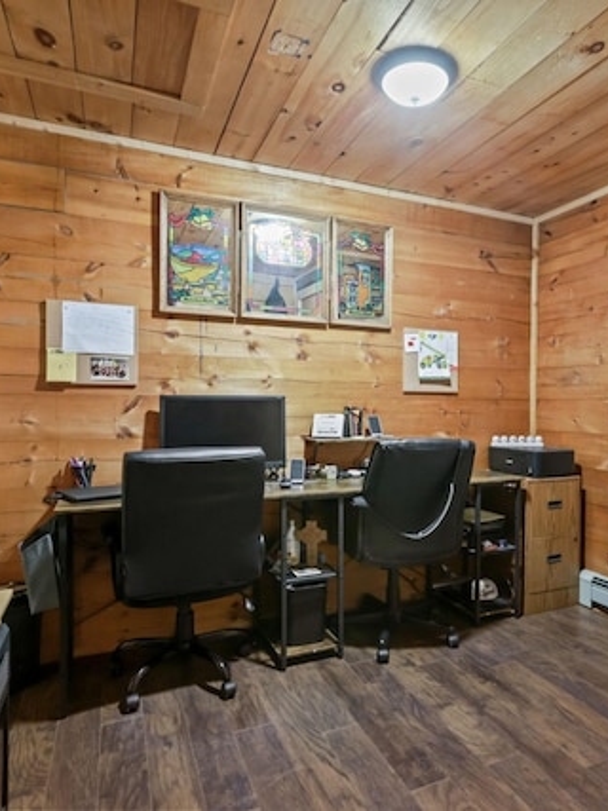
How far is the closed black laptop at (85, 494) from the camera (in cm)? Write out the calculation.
Edges: (57, 495), (121, 492)
True span ≈ 26.2 cm
Apparent span = √((121 − 57)² + (495 − 492)²) = 64 px
Focal length ≈ 550 px
Depth = focal length × true span / apparent span = 550 × 26.2 / 64 = 225.2 cm
